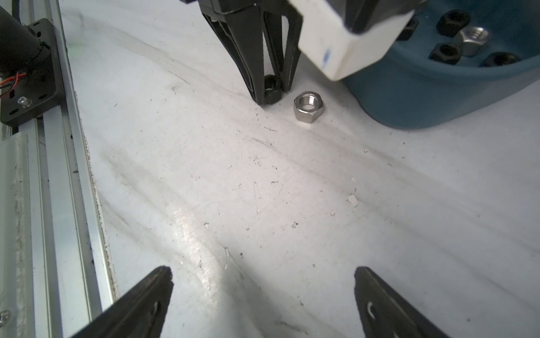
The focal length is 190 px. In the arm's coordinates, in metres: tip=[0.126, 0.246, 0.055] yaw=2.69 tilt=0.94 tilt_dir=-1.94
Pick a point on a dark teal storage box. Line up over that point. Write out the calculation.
Dark teal storage box: pixel (438, 96)
Going straight down, the gripper lands at: (270, 276)
Gap right in the picture ~ 0.112 m
Gap up in the picture ~ 0.095 m
Picture right, in the arm's axes = (cos(yaw), sin(yaw)) = (cos(2.69), sin(2.69)) = (-0.900, 0.436)
Picture up, in the arm's axes = (-sin(yaw), cos(yaw)) = (-0.436, -0.900)
Move = gap right * picture right + gap up * picture up = 0.112 * (-0.900, 0.436) + 0.095 * (-0.436, -0.900) = (-0.142, -0.037) m
Goal = tip + move = (0.126, 0.246) + (-0.142, -0.037) = (-0.016, 0.209) m
Distance to move = sqrt((-0.142)**2 + (-0.037)**2) = 0.147 m
Lined up already (within 0.02 m)? 0.147 >= 0.02, so no
